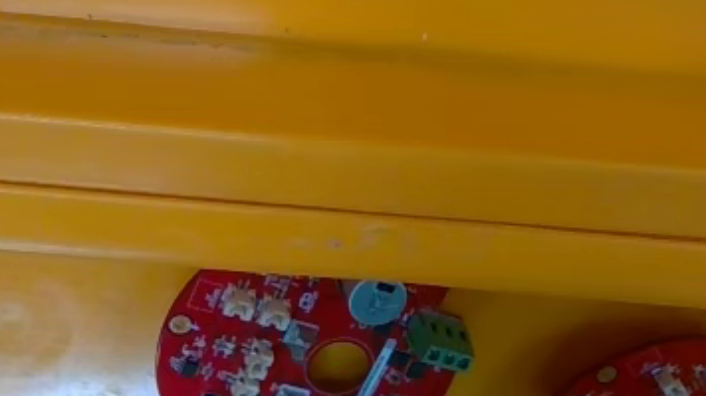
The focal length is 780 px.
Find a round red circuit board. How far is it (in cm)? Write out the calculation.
Location: (227, 341)
Endpoints: (156, 366), (447, 388)
Apparent size = √((447 − 156)² + (388 − 366)²) = 292 px
Real size ≈ 8.9 cm
Depth = focal length × real size ÷ apparent size = 780 × 8.9 ÷ 292 = 23.8 cm
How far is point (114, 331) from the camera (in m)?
0.239
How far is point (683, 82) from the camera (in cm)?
21.4
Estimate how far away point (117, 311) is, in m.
0.237
